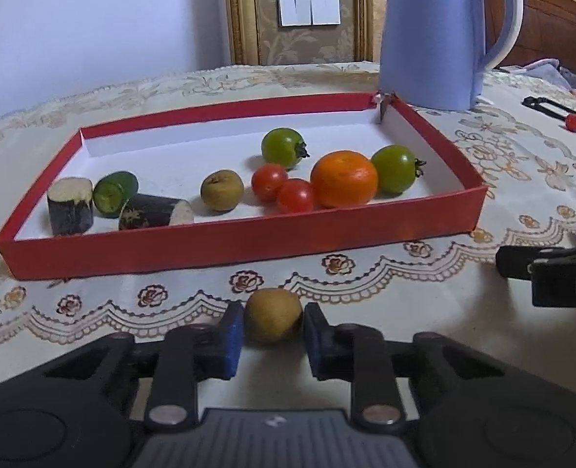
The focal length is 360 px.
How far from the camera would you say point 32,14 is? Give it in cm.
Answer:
61.9
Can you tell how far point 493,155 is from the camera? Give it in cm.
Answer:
31.6
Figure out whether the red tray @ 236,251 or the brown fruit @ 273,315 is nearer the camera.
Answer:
brown fruit
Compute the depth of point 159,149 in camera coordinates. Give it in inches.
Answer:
12.9
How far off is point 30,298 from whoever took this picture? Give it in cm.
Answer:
18.0
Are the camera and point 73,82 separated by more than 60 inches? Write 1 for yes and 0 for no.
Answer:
0
